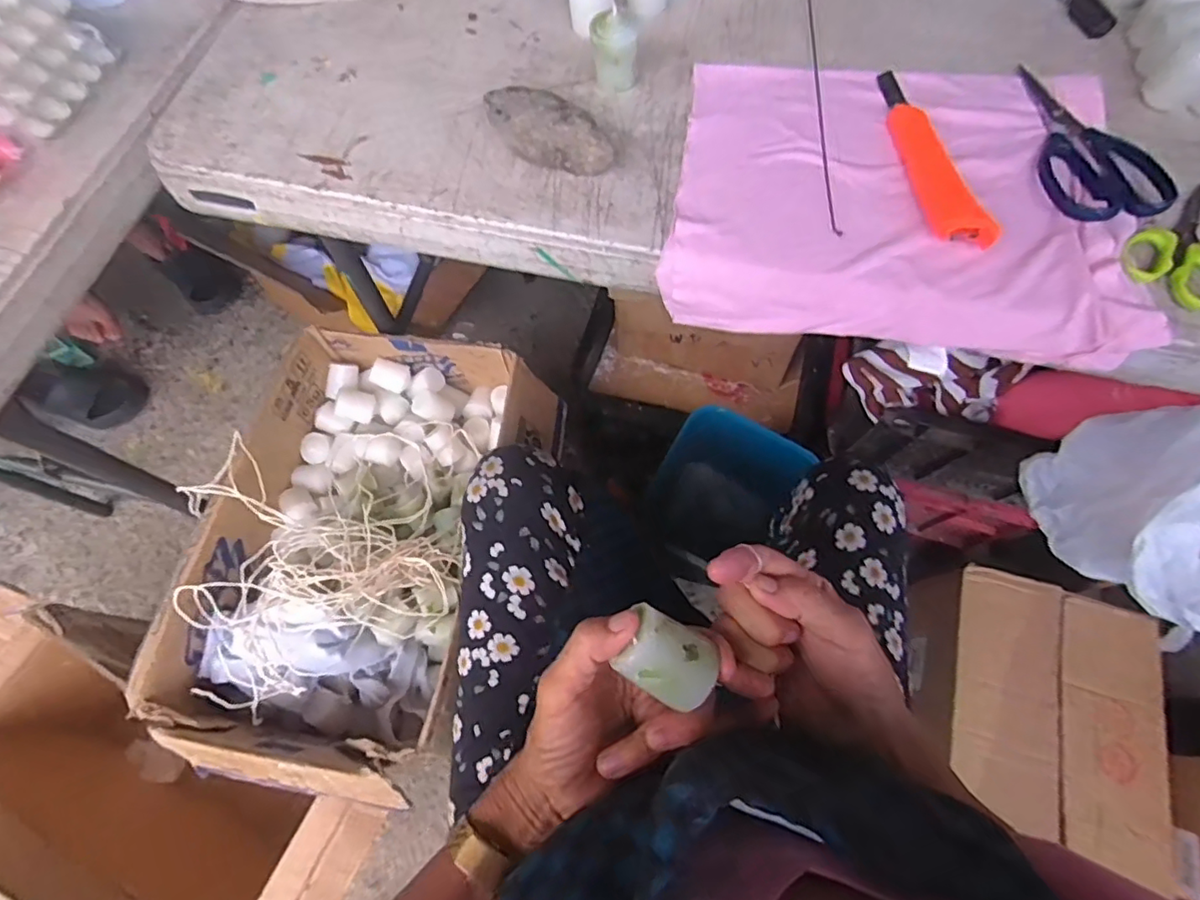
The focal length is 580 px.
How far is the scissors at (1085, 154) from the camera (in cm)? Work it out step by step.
Edge pixels: (1021, 81), (1177, 191)
True span parallel to the image plane ≈ 14.2 cm
Span in pixels = sqrt((1177 - 1021)^2 + (191 - 81)^2) = 191 px
Distance = focal length * true span / span in pixels = 580 * 14.2 / 191 = 43.1 cm
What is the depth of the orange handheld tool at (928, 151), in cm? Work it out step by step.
Edge pixels: (876, 76), (989, 248)
True span parallel to the image plane ≈ 15.1 cm
Span in pixels = sqrt((989 - 876)^2 + (248 - 76)^2) = 206 px
Distance = focal length * true span / span in pixels = 580 * 15.1 / 206 = 42.5 cm
